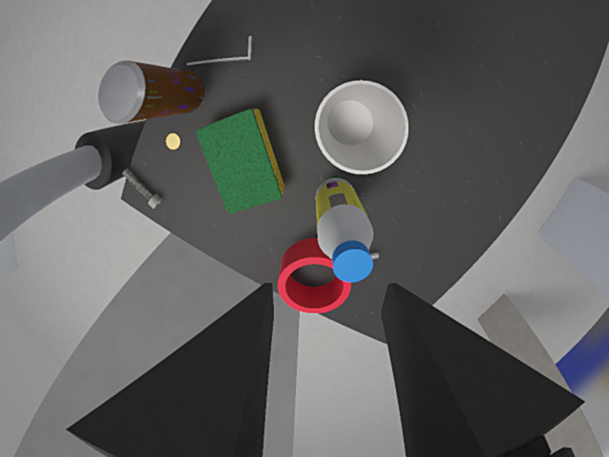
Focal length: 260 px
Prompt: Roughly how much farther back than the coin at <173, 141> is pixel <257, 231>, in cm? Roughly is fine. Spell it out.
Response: six centimetres

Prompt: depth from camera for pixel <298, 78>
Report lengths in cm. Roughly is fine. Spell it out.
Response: twenty-six centimetres

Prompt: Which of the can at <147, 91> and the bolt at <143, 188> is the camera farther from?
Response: the bolt

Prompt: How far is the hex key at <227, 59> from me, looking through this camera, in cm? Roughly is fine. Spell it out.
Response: twenty-five centimetres

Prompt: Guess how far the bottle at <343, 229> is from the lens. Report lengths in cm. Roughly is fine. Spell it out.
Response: twenty-one centimetres

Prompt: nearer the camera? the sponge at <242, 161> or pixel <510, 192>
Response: the sponge at <242, 161>

